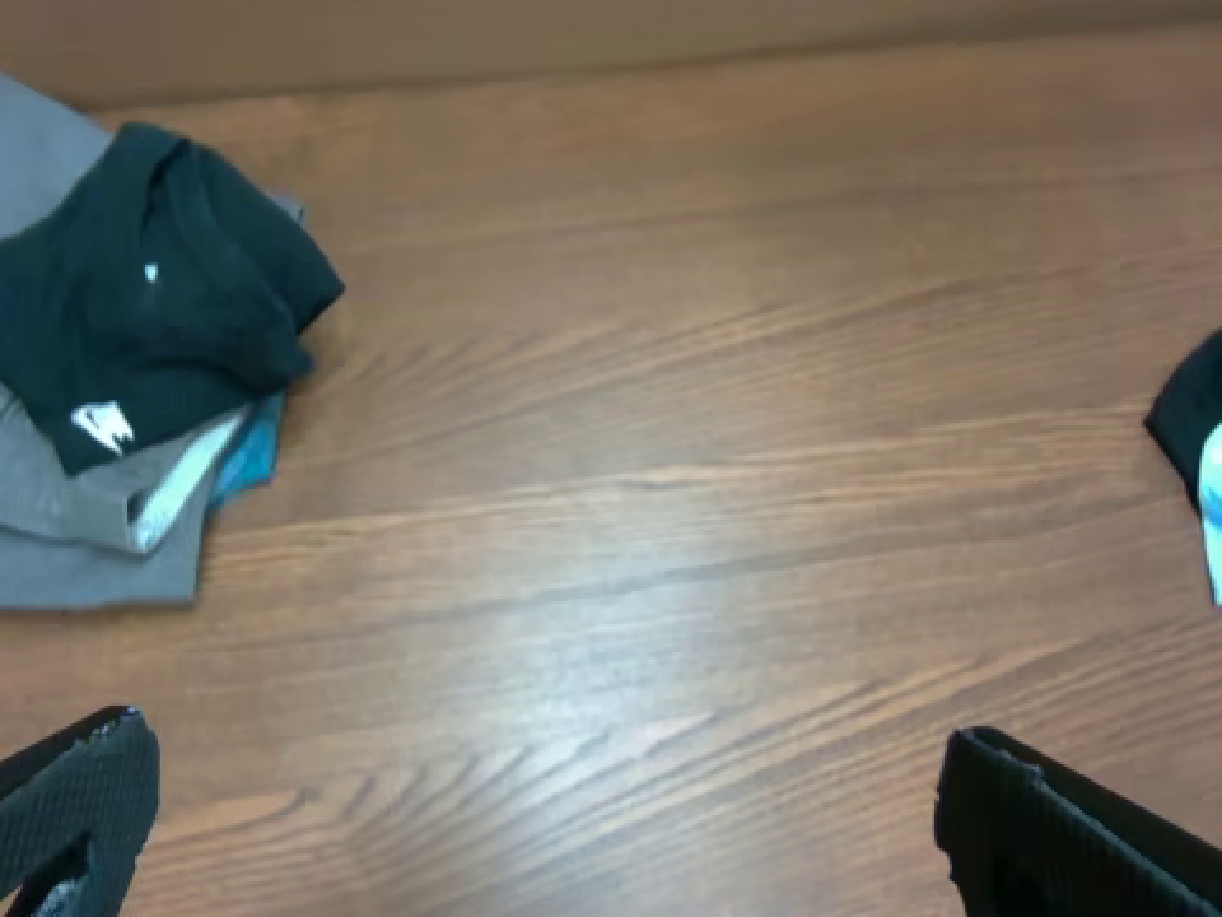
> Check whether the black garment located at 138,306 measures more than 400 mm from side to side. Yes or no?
No.
